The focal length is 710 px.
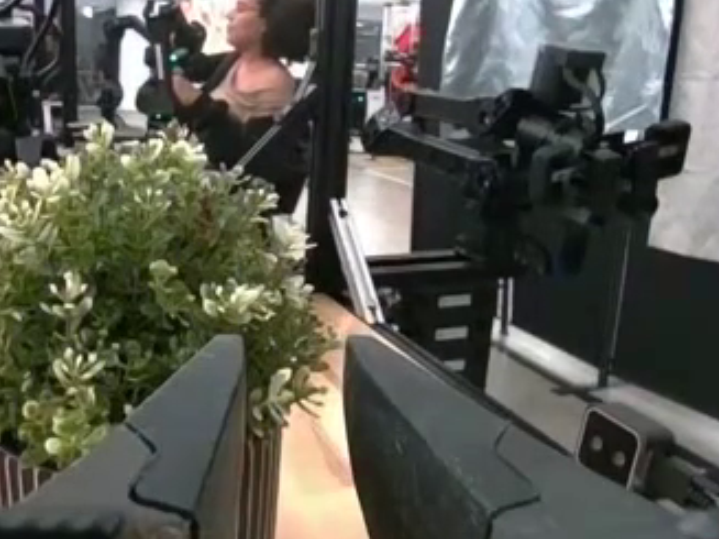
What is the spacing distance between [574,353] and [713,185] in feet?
3.102

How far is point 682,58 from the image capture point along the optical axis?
7.300 feet

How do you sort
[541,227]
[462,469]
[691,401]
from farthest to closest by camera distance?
[691,401] → [541,227] → [462,469]

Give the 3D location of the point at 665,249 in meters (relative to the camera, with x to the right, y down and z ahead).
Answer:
(0.986, -0.069, 2.533)

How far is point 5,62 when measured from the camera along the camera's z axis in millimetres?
516

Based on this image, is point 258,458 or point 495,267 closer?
point 258,458

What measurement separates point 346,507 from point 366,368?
371 mm

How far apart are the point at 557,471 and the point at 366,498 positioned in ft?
0.102

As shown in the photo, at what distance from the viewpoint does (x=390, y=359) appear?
96 mm

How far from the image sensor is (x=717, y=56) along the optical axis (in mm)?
2156

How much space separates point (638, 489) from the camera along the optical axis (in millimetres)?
467

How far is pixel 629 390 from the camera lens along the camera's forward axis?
274.1 centimetres

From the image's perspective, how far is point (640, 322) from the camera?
2671mm

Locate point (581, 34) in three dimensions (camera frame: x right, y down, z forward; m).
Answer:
(0.685, -0.743, 2.355)

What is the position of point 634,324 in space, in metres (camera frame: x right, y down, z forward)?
(0.942, 0.189, 2.689)

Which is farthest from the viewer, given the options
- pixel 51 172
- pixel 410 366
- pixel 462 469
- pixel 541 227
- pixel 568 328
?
pixel 568 328

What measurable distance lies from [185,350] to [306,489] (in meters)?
0.238

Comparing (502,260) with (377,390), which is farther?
(502,260)

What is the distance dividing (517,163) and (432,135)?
0.463 feet

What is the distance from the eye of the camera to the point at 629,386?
274.8 cm

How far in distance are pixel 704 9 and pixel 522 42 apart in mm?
552

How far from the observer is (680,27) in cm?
221.8

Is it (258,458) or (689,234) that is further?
(689,234)
